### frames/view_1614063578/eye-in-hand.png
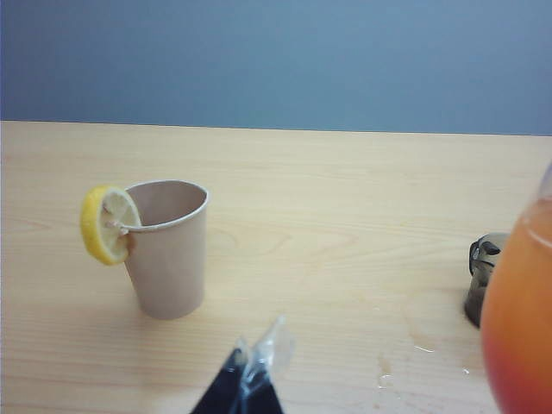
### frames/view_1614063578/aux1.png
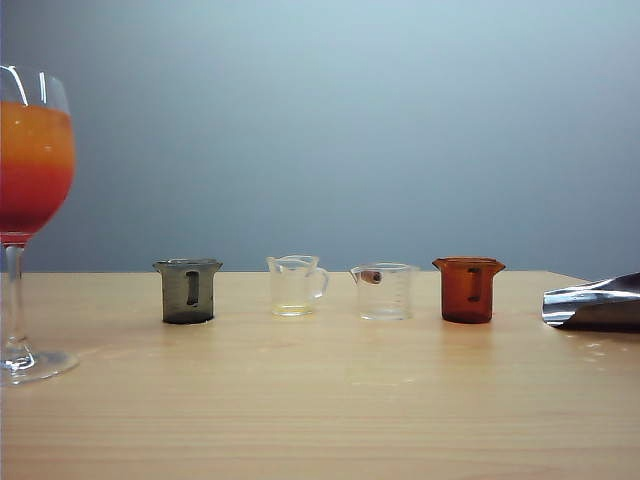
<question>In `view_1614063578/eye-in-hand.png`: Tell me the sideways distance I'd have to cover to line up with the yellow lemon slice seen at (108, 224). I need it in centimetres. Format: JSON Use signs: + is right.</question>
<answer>{"right_cm": -10.4}</answer>
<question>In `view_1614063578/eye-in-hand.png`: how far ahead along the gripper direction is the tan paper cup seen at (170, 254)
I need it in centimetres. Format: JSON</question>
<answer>{"answer_cm": 16.3}</answer>
